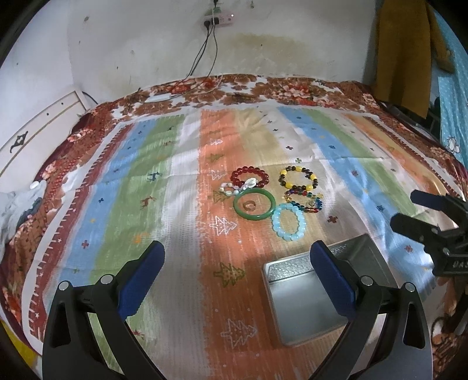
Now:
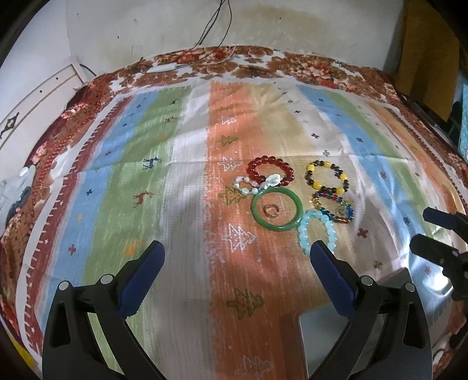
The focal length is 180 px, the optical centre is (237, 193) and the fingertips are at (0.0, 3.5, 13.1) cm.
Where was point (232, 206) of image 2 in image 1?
[218, 204]
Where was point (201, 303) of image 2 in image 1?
[193, 273]
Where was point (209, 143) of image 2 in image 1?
[200, 160]
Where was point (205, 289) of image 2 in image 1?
[196, 263]
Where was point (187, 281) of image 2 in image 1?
[182, 258]
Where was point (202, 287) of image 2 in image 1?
[193, 262]
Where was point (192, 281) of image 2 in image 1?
[186, 258]
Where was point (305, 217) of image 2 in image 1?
[278, 208]
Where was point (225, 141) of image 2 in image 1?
[213, 158]
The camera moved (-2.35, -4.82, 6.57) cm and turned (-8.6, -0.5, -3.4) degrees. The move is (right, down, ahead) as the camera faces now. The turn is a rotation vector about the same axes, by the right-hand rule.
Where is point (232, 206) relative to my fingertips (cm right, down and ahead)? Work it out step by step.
Match in image 1: (218, 204)
Lens distortion: small
Without the rotation = (218, 204) rotated by (8.6, 0.5, 3.4) degrees = (220, 176)
Parallax in y = 176 - 206 = -30 px
Pixels from centre = 176 - 193 = -17 px
Depth = (focal length * move down - pixels from centre * move ahead) / parallax = (180 * (-4.82) - (-17) * 6.57) / (-30) = (-867.6 - (-111.69)) / (-30) = -755.91 / (-30) = 25.2 cm
Right of the camera = (x - centre x) * depth / focal length = (232 - 237) * 25.2 / 180 = -0.7 cm
Down from the camera = (y - centre y) * depth / focal length = (206 - 193) * 25.2 / 180 = 1.8 cm
From the fingertips = (right, down, depth) - fingertips = (-0.7, 1.8, 25.2) - (0.0, 3.5, 13.1) = (-0.7, -1.7, 12.1) cm
Between the fingers? no
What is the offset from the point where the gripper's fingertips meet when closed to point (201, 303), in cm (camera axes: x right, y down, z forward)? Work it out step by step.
Match in image 1: (193, 273)
Lens distortion: too large to triangulate
Estimated depth: about 16.6 cm
Right of the camera: about -3.8 cm
Down from the camera: about 12.0 cm
From the fingertips = (right, down, depth) - fingertips = (-3.8, 12.0, 16.6) - (0.0, 3.5, 13.1) = (-3.8, 8.5, 3.5) cm
Between the fingers? no
